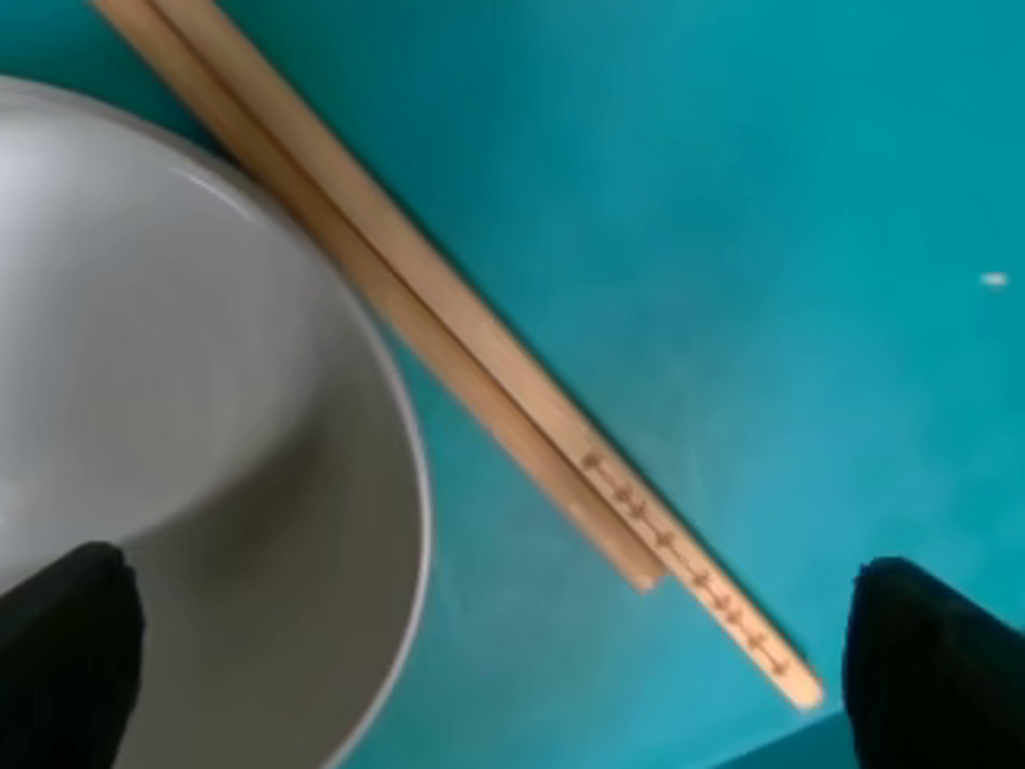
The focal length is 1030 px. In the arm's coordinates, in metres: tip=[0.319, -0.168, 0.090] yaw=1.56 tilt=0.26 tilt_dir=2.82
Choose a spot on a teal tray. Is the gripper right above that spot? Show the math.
Teal tray: at (862, 11)
Going straight down, the gripper lands at: (451, 325)
Error right in the picture ≈ 0.070 m
Error up in the picture ≈ 0.055 m
Picture right, in the arm's axes = (cos(yaw), sin(yaw)) = (cos(1.56), sin(1.56)) = (0.011, 1.000)
Picture up, in the arm's axes = (-sin(yaw), cos(yaw)) = (-1.000, 0.011)
Move = error right · picture right + error up · picture up = 0.070 · (0.011, 1.000) + 0.055 · (-1.000, 0.011) = (-0.054, 0.071) m
New position = tip + move = (0.319, -0.168) + (-0.054, 0.071) = (0.265, -0.097) m
Length of the move = √((-0.054)² + 0.071²) = 0.089 m
Lined up (within 0.02 m)? 0.089 ≥ 0.02, so no
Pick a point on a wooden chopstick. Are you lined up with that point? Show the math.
Wooden chopstick: at (343, 204)
Going straight down, the gripper lands at: (451, 325)
Error right in the picture ≈ -0.018 m
Error up in the picture ≈ 0.022 m
Picture right, in the arm's axes = (cos(yaw), sin(yaw)) = (cos(1.56), sin(1.56)) = (0.011, 1.000)
Picture up, in the arm's axes = (-sin(yaw), cos(yaw)) = (-1.000, 0.011)
Move = error right · picture right + error up · picture up = -0.018 · (0.011, 1.000) + 0.022 · (-1.000, 0.011) = (-0.022, -0.018) m
New position = tip + move = (0.319, -0.168) + (-0.022, -0.018) = (0.297, -0.186) m
Length of the move = √((-0.022)² + (-0.018)²) = 0.028 m
Lined up (within 0.02 m)? 0.028 ≥ 0.02, so no
